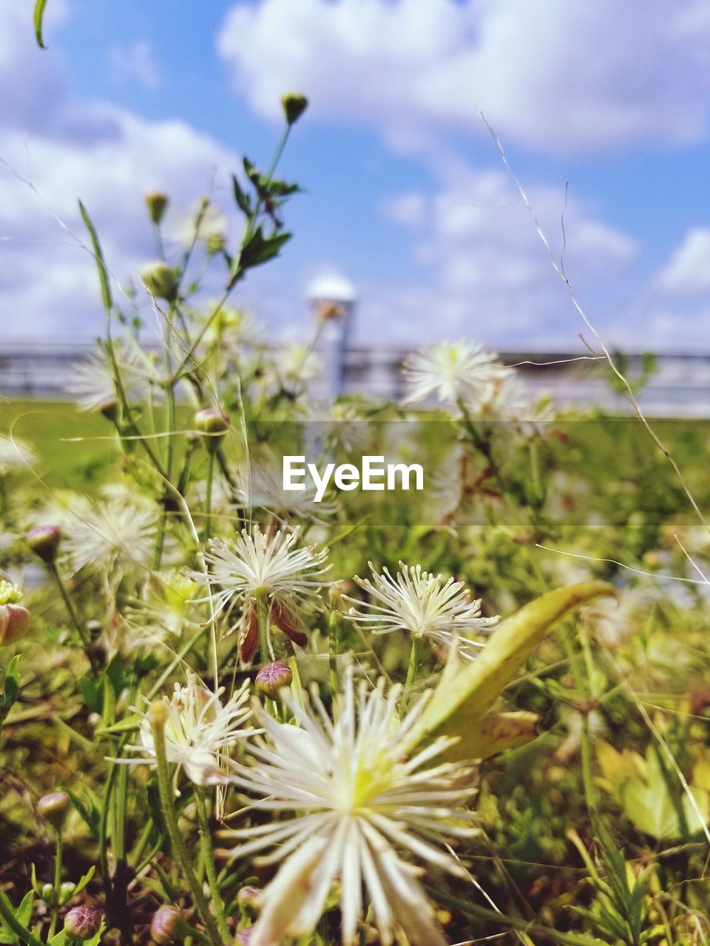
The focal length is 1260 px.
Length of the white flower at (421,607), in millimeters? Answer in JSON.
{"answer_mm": 26}
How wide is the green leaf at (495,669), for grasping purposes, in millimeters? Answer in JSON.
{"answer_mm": 9}
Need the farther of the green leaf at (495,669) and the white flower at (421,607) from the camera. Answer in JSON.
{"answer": "white flower"}
